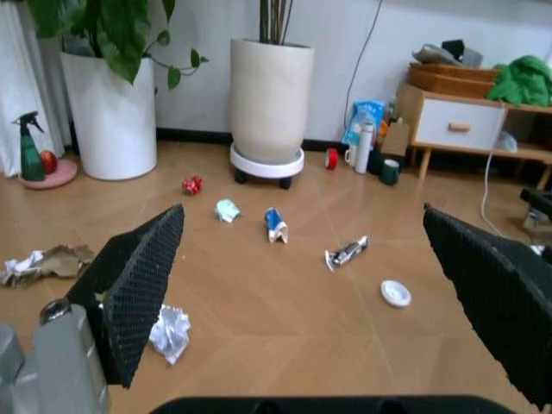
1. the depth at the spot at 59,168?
125.7 cm
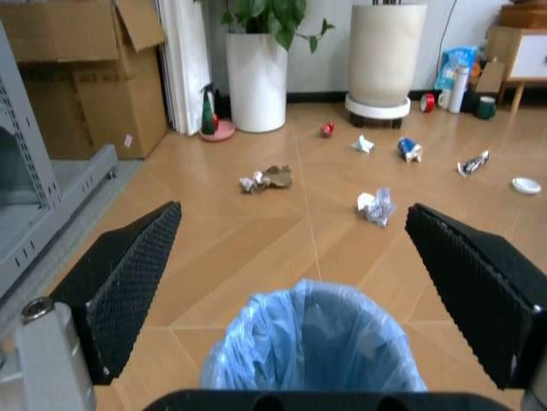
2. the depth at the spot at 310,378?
46.3 cm
